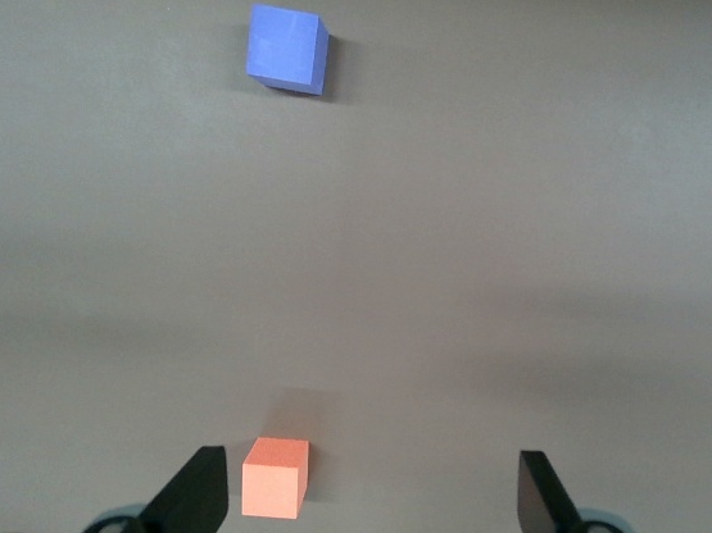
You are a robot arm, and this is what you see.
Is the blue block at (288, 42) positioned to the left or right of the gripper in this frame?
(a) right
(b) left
(b)
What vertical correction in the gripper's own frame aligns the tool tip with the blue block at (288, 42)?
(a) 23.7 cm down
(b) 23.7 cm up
(b)
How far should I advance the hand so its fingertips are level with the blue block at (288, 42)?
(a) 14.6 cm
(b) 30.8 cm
(b)
